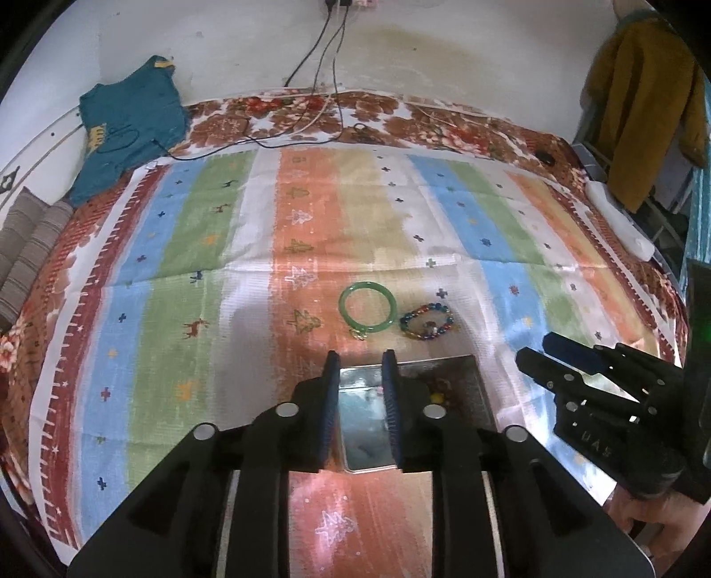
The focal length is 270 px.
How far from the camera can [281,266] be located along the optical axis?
0.37 m

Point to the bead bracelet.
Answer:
(426, 320)

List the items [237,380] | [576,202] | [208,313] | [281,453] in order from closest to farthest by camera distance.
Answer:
1. [281,453]
2. [237,380]
3. [208,313]
4. [576,202]

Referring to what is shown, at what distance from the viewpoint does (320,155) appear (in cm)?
57.0

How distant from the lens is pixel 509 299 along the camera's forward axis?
1.266 ft

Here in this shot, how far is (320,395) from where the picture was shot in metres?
0.09

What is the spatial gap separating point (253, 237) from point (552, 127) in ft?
4.50

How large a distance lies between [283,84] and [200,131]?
1.146 feet

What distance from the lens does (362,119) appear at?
0.72m

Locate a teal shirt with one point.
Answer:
[129,119]

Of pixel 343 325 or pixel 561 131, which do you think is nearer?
pixel 343 325

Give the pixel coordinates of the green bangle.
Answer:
(368, 306)

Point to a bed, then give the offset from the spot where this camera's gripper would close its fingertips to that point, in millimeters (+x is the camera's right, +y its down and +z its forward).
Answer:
[444, 119], offset (293, -640, 651)

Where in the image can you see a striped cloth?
(310,248)

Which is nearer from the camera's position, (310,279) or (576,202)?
(310,279)

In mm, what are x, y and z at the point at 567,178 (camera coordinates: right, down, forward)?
(828, -459, 787)

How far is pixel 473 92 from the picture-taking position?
2.603 feet

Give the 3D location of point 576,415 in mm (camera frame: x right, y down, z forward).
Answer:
(109, 62, 96)

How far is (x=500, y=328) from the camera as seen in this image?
35.2 cm

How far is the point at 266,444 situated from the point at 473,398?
235 mm

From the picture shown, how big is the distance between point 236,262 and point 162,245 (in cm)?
15.4

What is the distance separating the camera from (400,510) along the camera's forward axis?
200 millimetres
